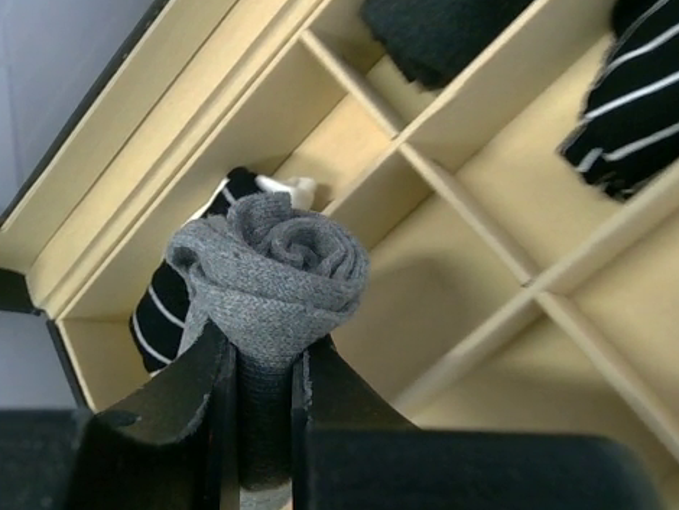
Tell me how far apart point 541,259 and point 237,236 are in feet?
0.369

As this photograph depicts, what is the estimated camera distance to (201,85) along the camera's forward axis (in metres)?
0.211

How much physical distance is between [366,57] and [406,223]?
68 millimetres

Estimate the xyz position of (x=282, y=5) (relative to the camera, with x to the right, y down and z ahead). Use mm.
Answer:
(-20, -88, 197)

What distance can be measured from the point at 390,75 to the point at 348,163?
0.125 feet

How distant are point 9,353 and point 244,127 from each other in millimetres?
164

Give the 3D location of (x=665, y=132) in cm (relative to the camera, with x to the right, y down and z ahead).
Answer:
(8.4, -3.2, 15.0)

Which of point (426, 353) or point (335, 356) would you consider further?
point (426, 353)

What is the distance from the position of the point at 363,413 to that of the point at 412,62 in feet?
0.469

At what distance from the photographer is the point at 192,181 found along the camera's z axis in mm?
222

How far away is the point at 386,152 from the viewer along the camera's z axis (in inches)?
6.79

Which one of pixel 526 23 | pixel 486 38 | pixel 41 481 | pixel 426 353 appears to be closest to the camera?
pixel 41 481

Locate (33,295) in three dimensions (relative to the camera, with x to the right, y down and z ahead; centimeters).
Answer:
(-13.9, 1.9, 24.8)

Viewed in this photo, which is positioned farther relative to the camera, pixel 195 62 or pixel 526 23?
pixel 195 62

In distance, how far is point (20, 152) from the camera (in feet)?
0.838

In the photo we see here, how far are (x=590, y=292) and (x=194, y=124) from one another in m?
0.150

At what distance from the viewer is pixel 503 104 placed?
186mm

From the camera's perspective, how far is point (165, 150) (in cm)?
21.5

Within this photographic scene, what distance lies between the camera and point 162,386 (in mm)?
88

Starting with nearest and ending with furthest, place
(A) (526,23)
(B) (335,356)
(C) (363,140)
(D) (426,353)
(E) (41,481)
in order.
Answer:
(E) (41,481)
(B) (335,356)
(A) (526,23)
(D) (426,353)
(C) (363,140)

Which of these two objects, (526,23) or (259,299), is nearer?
(259,299)

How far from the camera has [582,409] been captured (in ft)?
0.582

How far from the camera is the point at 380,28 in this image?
0.618ft
